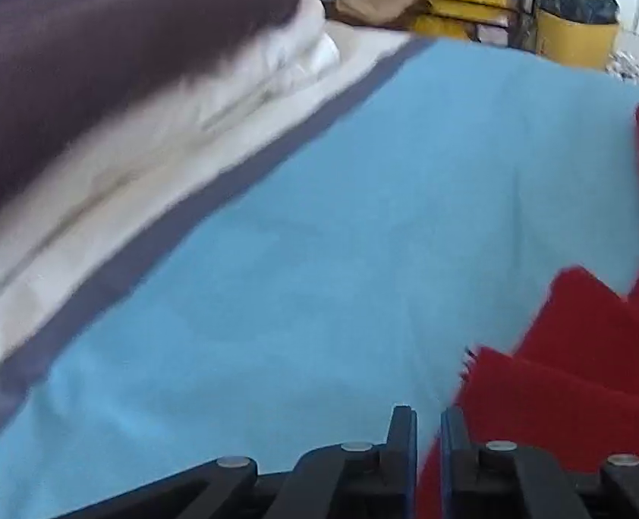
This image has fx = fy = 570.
(1) Compare the spot at pixel 29,432 with the spot at pixel 521,501: which one is closer to the camera?
Solution: The spot at pixel 521,501.
(2) Give me the depth of the spot at pixel 630,29. Give it in cm.
Solution: 146.6 cm.
(3) In this picture, how far from the camera is the spot at pixel 70,95 in cm?
Solution: 27.7 cm.
